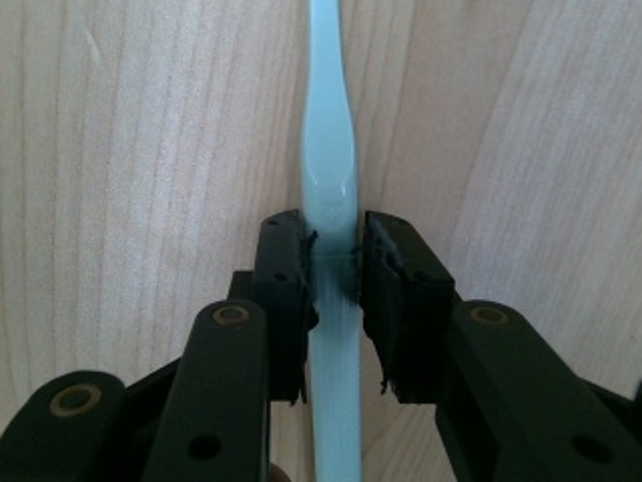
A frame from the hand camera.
Depth of the surface at (508, 27) from the viewer in centimeters? Roughly is fine. Number only.
10
Depth of the surface at (305, 145) from the viewer in centimeters? Roughly is fine. Number only.
10
Depth of the surface at (486, 51) from the viewer in centimeters? Roughly is fine. Number only.
10
Depth of the surface at (67, 103) from the viewer in centimeters? Roughly is fine. Number only.
10
Depth of the surface at (33, 89) from the viewer in centimeters? Roughly is fine. Number only.
10
Depth of the surface at (221, 165) from the viewer in centimeters? Roughly is fine. Number only.
10
